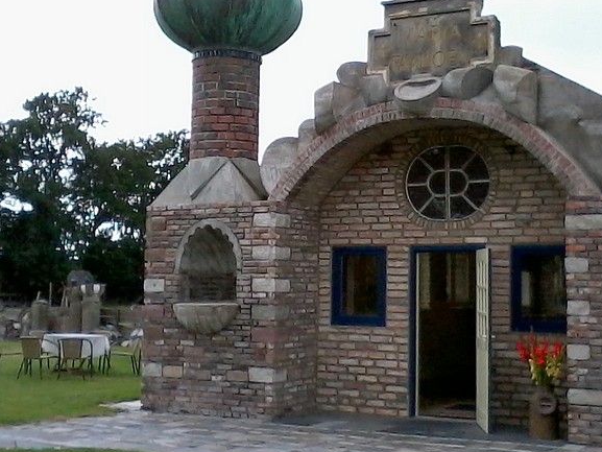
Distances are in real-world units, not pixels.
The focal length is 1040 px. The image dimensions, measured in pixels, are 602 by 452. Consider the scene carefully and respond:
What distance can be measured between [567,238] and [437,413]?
281 centimetres

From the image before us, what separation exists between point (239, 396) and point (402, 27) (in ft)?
14.5

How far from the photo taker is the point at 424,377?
13.5 m

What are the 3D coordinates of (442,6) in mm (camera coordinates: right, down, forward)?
(1491, -2302, 10783)

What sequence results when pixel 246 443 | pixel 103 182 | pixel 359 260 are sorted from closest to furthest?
1. pixel 246 443
2. pixel 359 260
3. pixel 103 182

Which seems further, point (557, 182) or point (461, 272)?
point (461, 272)

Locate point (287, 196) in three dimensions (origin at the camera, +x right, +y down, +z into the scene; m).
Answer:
(-0.15, -0.33, 11.58)

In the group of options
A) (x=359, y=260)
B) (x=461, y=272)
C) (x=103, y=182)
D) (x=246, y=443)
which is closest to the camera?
(x=246, y=443)

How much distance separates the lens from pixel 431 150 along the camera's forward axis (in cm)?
1151

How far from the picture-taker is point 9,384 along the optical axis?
15002 mm

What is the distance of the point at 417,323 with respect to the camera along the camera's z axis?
1162 cm

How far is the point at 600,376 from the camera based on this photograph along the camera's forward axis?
383 inches

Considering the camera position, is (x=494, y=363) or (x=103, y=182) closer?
(x=494, y=363)

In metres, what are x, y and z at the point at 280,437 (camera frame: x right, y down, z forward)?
(-0.20, 2.06, 10.32)

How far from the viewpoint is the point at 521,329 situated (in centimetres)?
1090

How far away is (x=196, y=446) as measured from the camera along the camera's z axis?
980cm

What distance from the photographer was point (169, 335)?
12230 mm

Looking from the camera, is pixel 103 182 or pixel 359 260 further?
pixel 103 182

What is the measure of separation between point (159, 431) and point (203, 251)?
258cm

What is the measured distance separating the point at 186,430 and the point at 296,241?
2.45 metres

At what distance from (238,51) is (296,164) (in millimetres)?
2254

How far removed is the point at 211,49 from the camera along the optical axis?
12972mm

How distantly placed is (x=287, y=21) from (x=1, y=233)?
29.0 meters
